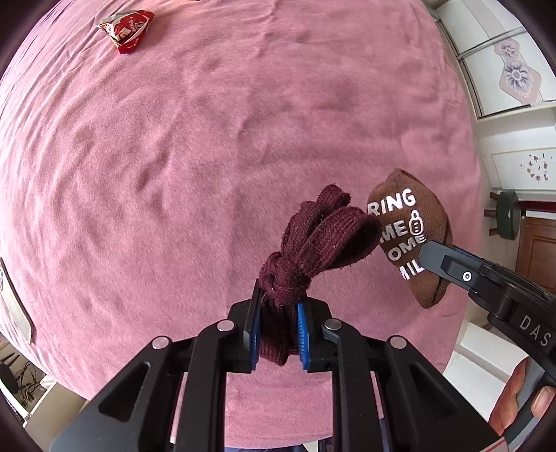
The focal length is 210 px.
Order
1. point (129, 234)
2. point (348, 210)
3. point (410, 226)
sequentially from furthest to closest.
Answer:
point (129, 234)
point (410, 226)
point (348, 210)

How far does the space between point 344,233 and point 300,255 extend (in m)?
0.020

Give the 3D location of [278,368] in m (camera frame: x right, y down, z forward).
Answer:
(0.000, 0.133, 0.179)

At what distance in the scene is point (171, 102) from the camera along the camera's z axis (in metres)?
0.144

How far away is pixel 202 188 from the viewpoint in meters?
0.156

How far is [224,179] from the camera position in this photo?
0.158m

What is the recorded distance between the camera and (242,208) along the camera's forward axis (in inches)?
6.36

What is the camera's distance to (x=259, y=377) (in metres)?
0.178

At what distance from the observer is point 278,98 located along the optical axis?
159 mm

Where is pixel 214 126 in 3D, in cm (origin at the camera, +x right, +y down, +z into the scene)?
(-5.2, -8.6, 15.3)

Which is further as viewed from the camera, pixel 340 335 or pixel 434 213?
pixel 434 213

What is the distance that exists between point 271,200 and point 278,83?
0.109 m

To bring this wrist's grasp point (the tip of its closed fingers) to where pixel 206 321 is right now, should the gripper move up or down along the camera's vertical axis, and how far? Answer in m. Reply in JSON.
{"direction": "down", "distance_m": 0.042}

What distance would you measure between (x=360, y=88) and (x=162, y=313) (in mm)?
287

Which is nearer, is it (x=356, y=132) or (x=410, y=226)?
(x=410, y=226)

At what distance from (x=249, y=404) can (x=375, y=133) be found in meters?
0.312

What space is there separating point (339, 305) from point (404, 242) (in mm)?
89

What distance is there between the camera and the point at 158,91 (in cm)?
14.1

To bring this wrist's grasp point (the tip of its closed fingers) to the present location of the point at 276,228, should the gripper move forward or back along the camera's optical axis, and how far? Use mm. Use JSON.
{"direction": "forward", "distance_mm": 36}

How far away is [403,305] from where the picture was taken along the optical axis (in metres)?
0.195

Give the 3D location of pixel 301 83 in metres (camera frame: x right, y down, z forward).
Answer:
(0.021, -0.137, 0.161)

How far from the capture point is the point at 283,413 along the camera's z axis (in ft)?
0.592

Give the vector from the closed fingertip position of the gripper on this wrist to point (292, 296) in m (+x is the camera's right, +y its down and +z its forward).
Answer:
(0.006, -0.007, -0.040)

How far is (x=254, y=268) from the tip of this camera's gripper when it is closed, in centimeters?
4.2

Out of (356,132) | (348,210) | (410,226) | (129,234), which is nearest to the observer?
(348,210)

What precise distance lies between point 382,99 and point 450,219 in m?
0.166

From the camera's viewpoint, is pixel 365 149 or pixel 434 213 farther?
pixel 365 149
